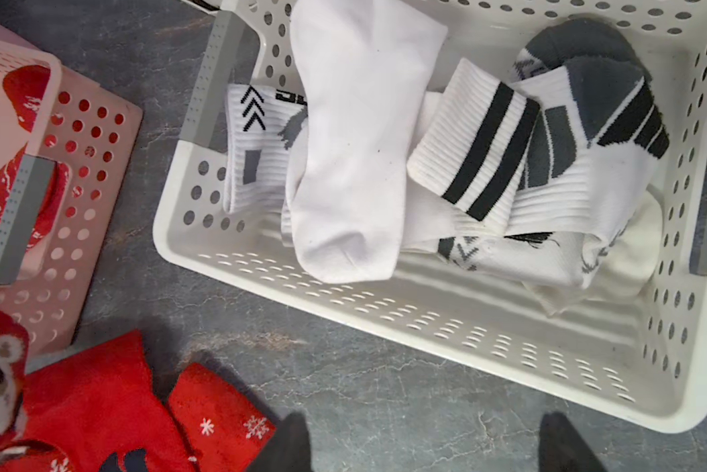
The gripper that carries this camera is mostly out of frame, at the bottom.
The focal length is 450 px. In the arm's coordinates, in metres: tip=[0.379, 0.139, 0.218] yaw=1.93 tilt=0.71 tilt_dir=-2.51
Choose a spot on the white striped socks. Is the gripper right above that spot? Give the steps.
White striped socks: at (474, 146)
Spot straight below the gripper: (480, 362)
Offset right in the image ≈ -0.002 m
Offset up in the image ≈ 0.100 m
Image right, in the arm's axes = (cos(yaw), sin(yaw)) = (cos(1.93), sin(1.93)) = (-0.352, 0.936)
Image up, in the arm's axes = (-sin(yaw), cos(yaw)) = (-0.936, -0.352)
Move = offset right × image right + offset up × image up = -0.002 × (-0.352, 0.936) + 0.100 × (-0.936, -0.352) = (-0.093, -0.037) m
Goal = tip + move = (0.379, 0.139) + (-0.093, -0.037) = (0.286, 0.102) m
Distance to move = √((-0.093)² + (-0.037)²) = 0.100 m
Lined up (within 0.02 m)? 0.100 ≥ 0.02, so no
